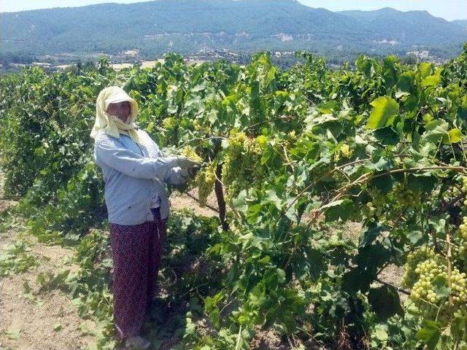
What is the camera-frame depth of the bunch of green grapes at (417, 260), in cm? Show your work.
Edges: (431, 247), (402, 286)
Actual size across the line of sight ≈ 21.9 cm
Apparent size = √((431 - 402)² + (286 - 247)²) = 49 px
Focal length ≈ 480 px
Depth = focal length × actual size / apparent size = 480 × 21.9 / 49 = 214.5 cm
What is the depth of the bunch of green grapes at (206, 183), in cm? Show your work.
Edges: (203, 165), (203, 206)
Actual size across the line of sight ≈ 31.5 cm
Apparent size = 206 - 165 = 41 px
Depth = focal length × actual size / apparent size = 480 × 31.5 / 41 = 368.8 cm
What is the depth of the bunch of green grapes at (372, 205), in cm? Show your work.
Edges: (371, 191), (371, 217)
Actual size across the line of sight ≈ 12.4 cm
Apparent size = 217 - 191 = 26 px
Depth = focal length × actual size / apparent size = 480 × 12.4 / 26 = 228.9 cm
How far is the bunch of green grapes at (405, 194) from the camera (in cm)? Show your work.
Edges: (393, 189), (419, 203)
Actual size across the line of sight ≈ 13.5 cm
Apparent size = √((419 - 393)² + (203 - 189)²) = 30 px
Depth = focal length × actual size / apparent size = 480 × 13.5 / 30 = 216.0 cm
